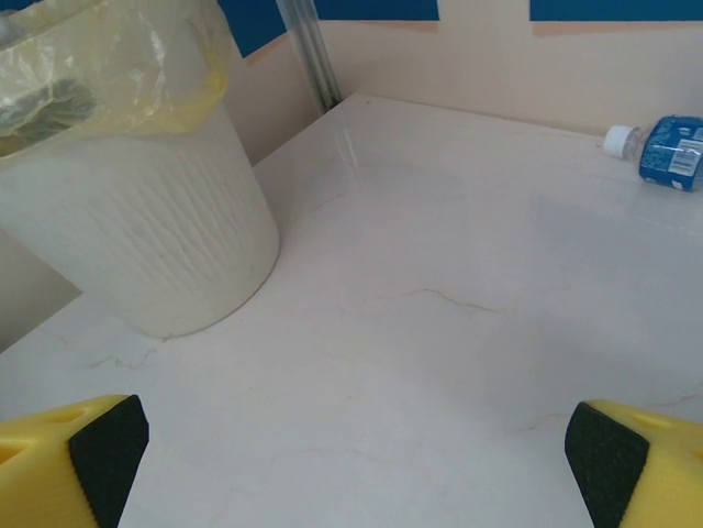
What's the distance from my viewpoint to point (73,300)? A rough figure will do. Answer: Somewhere near 587 millimetres.
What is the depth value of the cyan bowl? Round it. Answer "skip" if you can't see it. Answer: skip
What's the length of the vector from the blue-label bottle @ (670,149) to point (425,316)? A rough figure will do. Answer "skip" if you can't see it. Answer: 269 millimetres or so.
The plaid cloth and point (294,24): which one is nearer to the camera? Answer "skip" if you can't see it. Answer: skip
